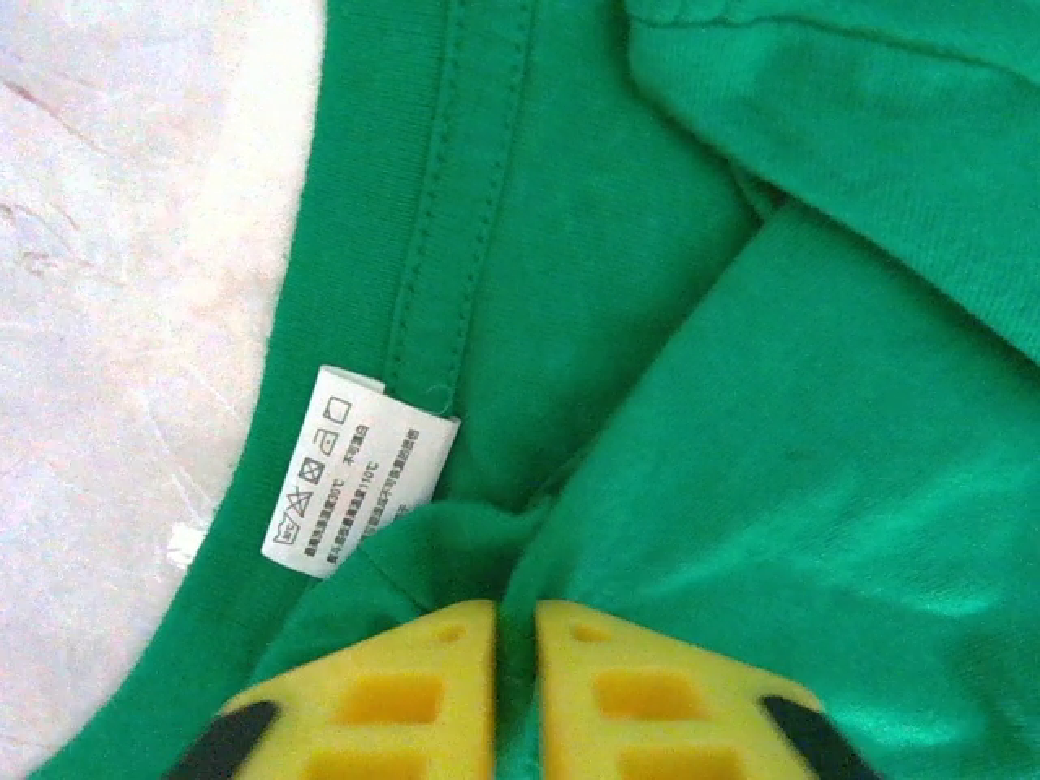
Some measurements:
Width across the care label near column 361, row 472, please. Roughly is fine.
19 mm
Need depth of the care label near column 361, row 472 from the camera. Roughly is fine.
91 mm
